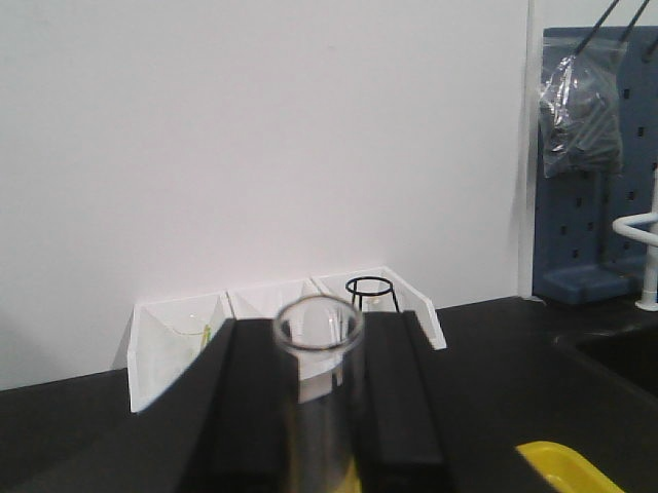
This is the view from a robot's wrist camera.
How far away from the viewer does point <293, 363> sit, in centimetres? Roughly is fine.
10
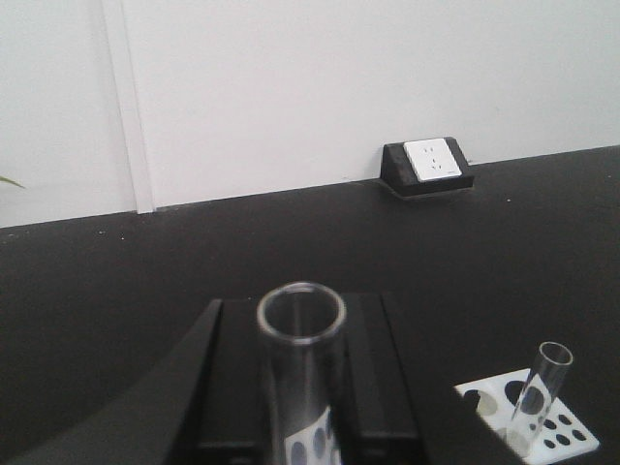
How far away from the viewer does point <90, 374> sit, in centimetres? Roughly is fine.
48
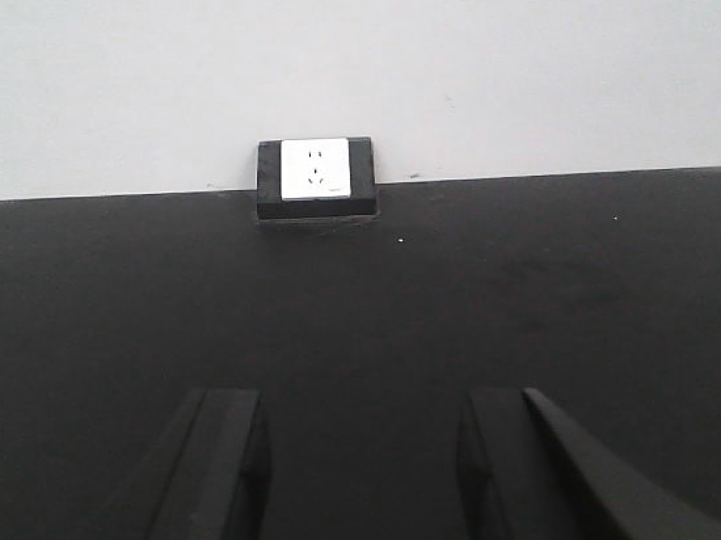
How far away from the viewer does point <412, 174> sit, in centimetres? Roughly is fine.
86
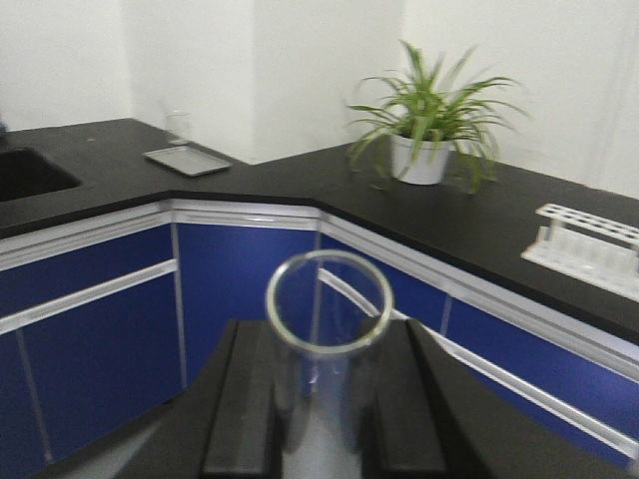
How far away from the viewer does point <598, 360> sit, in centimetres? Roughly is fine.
87
